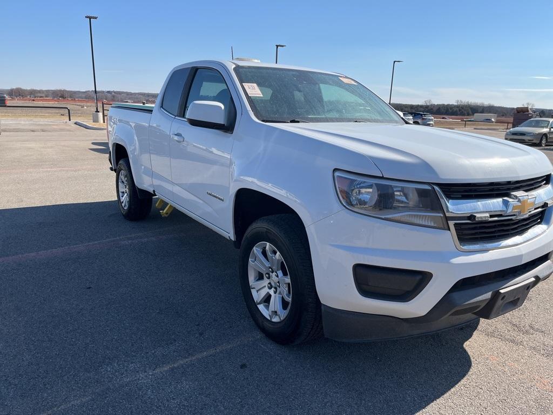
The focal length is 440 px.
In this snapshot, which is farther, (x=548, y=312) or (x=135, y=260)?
(x=135, y=260)

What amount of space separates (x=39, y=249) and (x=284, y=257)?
10.6 feet

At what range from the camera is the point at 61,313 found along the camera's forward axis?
131 inches

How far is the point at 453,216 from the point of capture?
88.5 inches

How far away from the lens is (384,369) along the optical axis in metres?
2.77

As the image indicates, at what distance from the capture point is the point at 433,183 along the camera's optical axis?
2258 millimetres

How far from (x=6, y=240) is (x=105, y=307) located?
90.1 inches

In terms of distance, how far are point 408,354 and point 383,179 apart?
1.34 metres

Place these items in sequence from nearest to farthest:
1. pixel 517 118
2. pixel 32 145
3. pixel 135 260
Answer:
pixel 135 260
pixel 32 145
pixel 517 118

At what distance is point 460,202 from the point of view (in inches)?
90.0

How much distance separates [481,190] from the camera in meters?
2.36

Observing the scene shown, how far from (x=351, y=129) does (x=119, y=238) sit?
3.24 meters

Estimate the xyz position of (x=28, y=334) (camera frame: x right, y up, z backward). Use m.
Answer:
(-1.70, -0.87, -3.00)

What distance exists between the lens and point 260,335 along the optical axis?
3.11 meters

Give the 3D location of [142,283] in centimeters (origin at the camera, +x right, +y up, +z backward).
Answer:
(-120, -68, -390)

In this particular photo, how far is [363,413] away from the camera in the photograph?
7.76 ft

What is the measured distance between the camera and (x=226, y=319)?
3.32m

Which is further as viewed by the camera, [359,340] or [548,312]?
[548,312]

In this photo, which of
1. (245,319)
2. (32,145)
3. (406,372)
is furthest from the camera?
(32,145)

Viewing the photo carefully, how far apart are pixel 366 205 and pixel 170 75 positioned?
3.33 meters

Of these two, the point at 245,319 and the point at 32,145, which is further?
the point at 32,145

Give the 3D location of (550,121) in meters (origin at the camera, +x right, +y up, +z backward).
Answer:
(14.61, 4.59, -23.31)

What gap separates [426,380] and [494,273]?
0.79 meters
